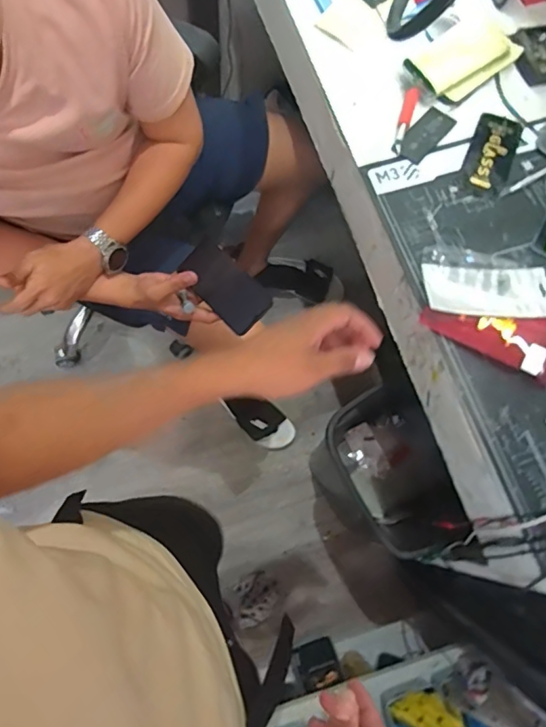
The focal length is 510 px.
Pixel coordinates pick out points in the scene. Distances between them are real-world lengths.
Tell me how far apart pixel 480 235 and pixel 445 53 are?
29.0cm

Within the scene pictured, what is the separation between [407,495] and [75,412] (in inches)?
43.12

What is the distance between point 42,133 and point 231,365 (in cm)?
40.8

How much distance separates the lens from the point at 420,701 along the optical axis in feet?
3.146

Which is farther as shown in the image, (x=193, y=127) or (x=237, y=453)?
(x=237, y=453)

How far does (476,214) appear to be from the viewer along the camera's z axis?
764mm

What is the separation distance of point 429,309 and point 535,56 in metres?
0.470

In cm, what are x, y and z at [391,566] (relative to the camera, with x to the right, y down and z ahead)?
(29.3, 50.7, 131.8)

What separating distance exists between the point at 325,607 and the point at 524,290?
97.1cm

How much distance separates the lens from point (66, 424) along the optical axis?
413mm

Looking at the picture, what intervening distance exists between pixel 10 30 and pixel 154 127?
0.208 meters

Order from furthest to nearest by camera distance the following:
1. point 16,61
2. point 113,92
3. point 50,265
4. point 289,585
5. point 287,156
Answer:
point 289,585 > point 287,156 > point 50,265 > point 113,92 > point 16,61

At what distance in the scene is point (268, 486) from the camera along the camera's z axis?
4.589 feet

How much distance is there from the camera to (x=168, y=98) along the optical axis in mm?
668

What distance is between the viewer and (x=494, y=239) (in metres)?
0.752

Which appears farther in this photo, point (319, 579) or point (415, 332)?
point (319, 579)

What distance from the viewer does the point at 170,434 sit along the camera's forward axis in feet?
4.600

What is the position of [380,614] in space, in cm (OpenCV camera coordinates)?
(26.5, 62.8, 131.7)

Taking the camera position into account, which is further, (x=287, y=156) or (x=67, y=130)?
(x=287, y=156)

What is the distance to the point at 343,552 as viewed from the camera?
1.373 m

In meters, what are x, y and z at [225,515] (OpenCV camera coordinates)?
(-0.130, 0.409, 1.381)

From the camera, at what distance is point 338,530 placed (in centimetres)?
138.6

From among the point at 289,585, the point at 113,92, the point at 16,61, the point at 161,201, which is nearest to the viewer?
the point at 16,61
